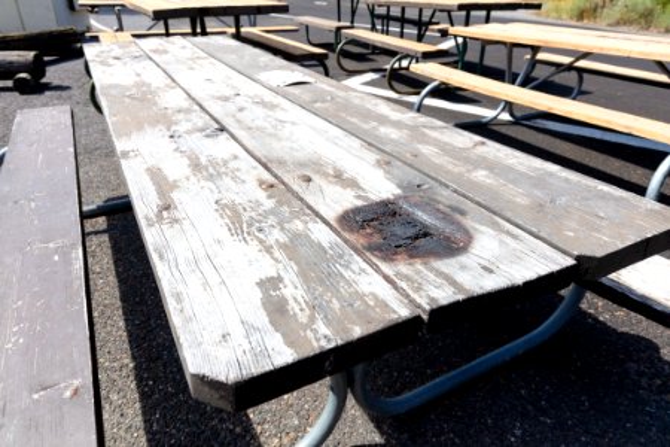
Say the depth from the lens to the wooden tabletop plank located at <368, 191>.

193 centimeters or so.

